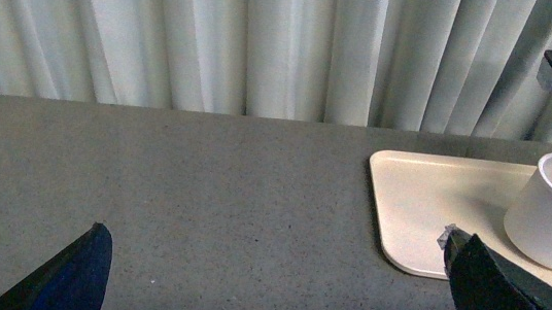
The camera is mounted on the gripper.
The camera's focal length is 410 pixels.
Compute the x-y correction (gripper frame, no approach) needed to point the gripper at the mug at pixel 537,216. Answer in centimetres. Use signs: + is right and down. 28.9, 18.8
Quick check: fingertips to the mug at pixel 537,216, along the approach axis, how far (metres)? 0.241
